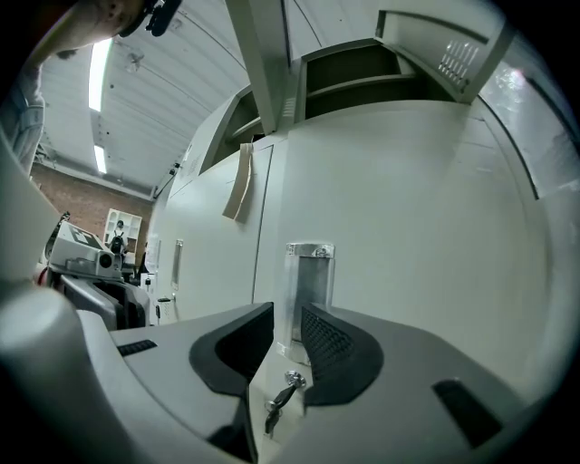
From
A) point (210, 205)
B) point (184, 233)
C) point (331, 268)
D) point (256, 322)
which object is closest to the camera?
point (256, 322)

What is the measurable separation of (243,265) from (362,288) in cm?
12.8

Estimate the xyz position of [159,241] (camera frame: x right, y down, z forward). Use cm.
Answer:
(-49.3, 2.1, 42.1)

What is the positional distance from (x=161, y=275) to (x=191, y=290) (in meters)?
0.268

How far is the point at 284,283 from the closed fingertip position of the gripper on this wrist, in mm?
23

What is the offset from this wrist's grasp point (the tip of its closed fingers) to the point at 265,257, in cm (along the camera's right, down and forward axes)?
(-1.5, -2.9, 3.9)

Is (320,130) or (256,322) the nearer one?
(256,322)

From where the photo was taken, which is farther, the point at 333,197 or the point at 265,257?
the point at 265,257

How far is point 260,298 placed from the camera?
0.138 metres

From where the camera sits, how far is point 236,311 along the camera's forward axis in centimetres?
8.7

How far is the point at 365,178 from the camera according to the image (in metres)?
0.108

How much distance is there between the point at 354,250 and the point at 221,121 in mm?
553

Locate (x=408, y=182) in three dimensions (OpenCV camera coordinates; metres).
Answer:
(0.102, -0.045, 0.088)

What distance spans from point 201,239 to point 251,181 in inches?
5.41

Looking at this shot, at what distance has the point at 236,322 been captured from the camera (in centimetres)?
6.8

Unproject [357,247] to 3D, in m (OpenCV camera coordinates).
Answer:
(0.057, 0.010, 0.102)

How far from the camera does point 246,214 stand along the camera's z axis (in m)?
0.175

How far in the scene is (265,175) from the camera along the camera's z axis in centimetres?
17.2

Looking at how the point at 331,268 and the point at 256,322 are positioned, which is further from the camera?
the point at 331,268

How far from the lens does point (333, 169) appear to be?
12.5 centimetres

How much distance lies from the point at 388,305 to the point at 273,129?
26.3cm

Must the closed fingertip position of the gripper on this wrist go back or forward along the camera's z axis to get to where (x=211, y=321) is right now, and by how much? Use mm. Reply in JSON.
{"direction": "back", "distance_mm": 41}

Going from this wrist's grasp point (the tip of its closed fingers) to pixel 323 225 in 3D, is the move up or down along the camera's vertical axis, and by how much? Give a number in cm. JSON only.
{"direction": "up", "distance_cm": 6.3}

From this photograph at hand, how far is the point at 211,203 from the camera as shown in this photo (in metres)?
0.231

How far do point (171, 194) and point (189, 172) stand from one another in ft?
0.596

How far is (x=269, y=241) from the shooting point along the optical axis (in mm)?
148

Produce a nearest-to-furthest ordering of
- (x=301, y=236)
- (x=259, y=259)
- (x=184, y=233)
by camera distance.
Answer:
(x=301, y=236), (x=259, y=259), (x=184, y=233)
